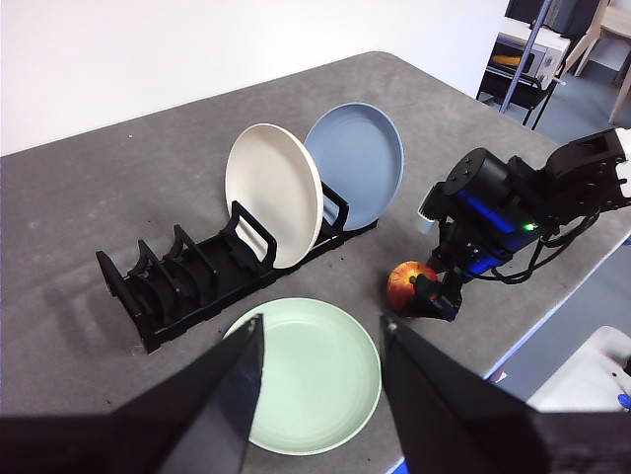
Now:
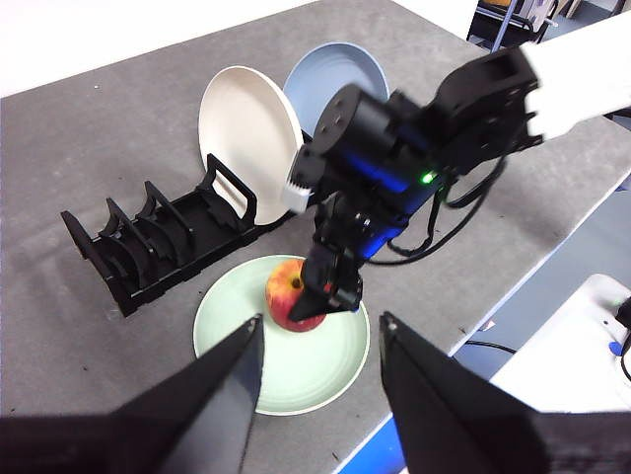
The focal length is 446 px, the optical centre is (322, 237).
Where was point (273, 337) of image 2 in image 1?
[288, 377]
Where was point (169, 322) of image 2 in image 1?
[189, 359]
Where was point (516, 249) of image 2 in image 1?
[524, 299]
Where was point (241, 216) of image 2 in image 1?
[261, 260]
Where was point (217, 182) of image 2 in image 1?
[239, 227]
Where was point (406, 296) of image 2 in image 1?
hidden
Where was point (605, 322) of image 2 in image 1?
[614, 374]
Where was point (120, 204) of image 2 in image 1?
[151, 246]
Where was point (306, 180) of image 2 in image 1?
moved
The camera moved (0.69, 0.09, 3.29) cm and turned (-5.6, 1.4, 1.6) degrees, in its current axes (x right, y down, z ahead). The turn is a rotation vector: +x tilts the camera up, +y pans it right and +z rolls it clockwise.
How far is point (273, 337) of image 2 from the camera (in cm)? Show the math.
In image 1: (288, 377)
Lens distortion: small
Corrected for the turn = (288, 377) rotated by (5.6, -1.4, -1.6) degrees = (281, 332)
Shift in x = 281 - 273 = 8 px, too small to triangulate
Depth by eye ~ 52.4 cm
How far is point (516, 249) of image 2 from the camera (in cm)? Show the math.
In image 1: (524, 299)
Lens distortion: small
Corrected for the turn = (524, 299) rotated by (5.6, -1.4, -1.6) degrees = (510, 249)
Shift in x = 510 - 516 = -6 px, too small to triangulate
Depth by eye ~ 64.9 cm
